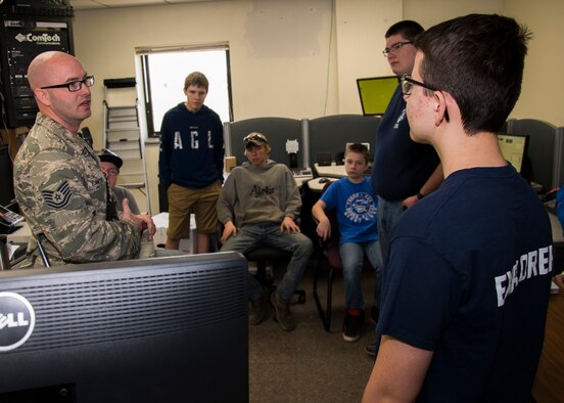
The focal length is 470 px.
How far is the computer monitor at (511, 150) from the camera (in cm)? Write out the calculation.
Edge pixels: (518, 135), (518, 172)
Physical size: about 25.3 cm
Apparent size = 172 - 135 = 37 px
Depth = focal length * physical size / apparent size = 470 * 25.3 / 37 = 321.4 cm
